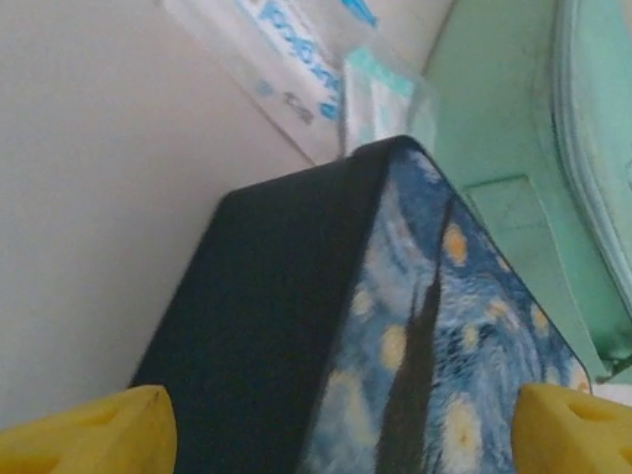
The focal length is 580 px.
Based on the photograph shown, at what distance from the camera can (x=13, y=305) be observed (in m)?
0.149

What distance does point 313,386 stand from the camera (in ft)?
0.403

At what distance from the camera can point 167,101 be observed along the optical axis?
193 millimetres

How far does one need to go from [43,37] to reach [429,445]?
0.154 metres

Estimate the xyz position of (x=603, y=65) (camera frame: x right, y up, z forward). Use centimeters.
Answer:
(16.6, 9.9, 32.0)

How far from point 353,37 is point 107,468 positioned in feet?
0.803

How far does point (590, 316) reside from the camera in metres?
0.325

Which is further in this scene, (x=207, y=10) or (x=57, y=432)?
(x=207, y=10)

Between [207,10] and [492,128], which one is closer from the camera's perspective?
[207,10]

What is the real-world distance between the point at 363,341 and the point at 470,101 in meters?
0.194

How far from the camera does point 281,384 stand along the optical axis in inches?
5.05

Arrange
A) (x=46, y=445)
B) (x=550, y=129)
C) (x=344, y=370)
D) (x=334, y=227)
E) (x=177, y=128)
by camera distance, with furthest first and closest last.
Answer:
(x=550, y=129) > (x=177, y=128) > (x=334, y=227) > (x=344, y=370) > (x=46, y=445)

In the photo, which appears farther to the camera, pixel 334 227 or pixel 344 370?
pixel 334 227

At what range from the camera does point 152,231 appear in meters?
0.183

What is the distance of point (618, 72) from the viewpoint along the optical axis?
343 mm

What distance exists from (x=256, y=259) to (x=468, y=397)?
7.3 centimetres

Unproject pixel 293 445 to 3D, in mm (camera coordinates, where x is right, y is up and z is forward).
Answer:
(-4, -41, 116)

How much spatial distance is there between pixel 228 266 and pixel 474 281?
76 millimetres

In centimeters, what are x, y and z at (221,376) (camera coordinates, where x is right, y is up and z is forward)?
(-2.3, -3.4, 14.3)

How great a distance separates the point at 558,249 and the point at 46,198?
0.241 m

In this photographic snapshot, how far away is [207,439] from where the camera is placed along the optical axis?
0.436ft

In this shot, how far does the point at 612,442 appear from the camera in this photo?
0.071 meters

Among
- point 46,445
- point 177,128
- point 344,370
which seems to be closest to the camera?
point 46,445
